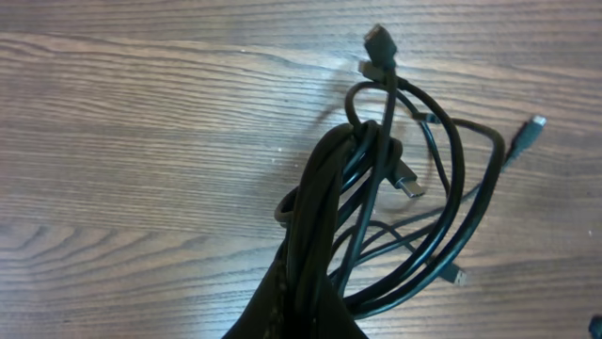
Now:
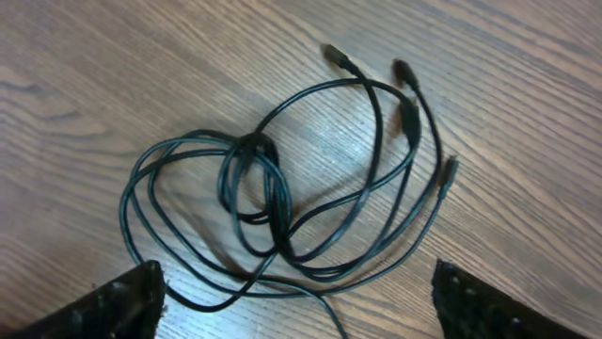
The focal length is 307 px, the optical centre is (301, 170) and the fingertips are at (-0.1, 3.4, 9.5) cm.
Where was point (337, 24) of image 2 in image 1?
[214, 26]
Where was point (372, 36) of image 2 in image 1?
[250, 17]
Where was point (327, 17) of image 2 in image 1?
[202, 24]
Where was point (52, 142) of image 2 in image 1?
[37, 264]
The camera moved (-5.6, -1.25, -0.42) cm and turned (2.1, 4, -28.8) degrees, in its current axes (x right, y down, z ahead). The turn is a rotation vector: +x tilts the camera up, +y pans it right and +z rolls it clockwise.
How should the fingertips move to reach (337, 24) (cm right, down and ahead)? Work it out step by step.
In image 1: (214, 26)
Lens distortion: small
Without the rotation = (214, 26) rotated by (-2.1, -4, 28.8) degrees = (271, 8)
Parallax in x = 271 - 337 = -66 px
Pixels from centre = 271 - 301 = -30 px
Depth = (focal length * move right - pixels from centre * move ahead) / parallax = (307 * (-5.6) - (-30) * (-0.42)) / (-66) = (-1719.2 - 12.6) / (-66) = -1731.8 / (-66) = 26.2 cm
Right of the camera = (x - centre x) * depth / focal length = (337 - 301) * 26.2 / 307 = 3.1 cm
Down from the camera = (y - centre y) * depth / focal length = (24 - 170) * 26.2 / 307 = -12.5 cm
Offset = (right, down, depth) - fingertips = (3.1, -12.5, 26.2) - (-0.1, 3.4, 9.5) = (3.2, -15.9, 16.7) cm
Between the fingers? no
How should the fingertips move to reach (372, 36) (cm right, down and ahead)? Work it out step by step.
In image 1: (250, 17)
Lens distortion: small
Without the rotation = (250, 17) rotated by (-2.1, -4, 28.8) degrees = (307, 19)
Parallax in x = 307 - 372 = -65 px
Pixels from centre = 307 - 301 = 6 px
Depth = (focal length * move right - pixels from centre * move ahead) / parallax = (307 * (-5.6) - 6 * (-0.42)) / (-65) = (-1719.2 - (-2.52)) / (-65) = -1716.68 / (-65) = 26.4 cm
Right of the camera = (x - centre x) * depth / focal length = (372 - 301) * 26.4 / 307 = 6.1 cm
Down from the camera = (y - centre y) * depth / focal length = (36 - 170) * 26.4 / 307 = -11.5 cm
Offset = (right, down, depth) - fingertips = (6.1, -11.5, 26.4) - (-0.1, 3.4, 9.5) = (6.2, -14.9, 16.9) cm
Between the fingers? no
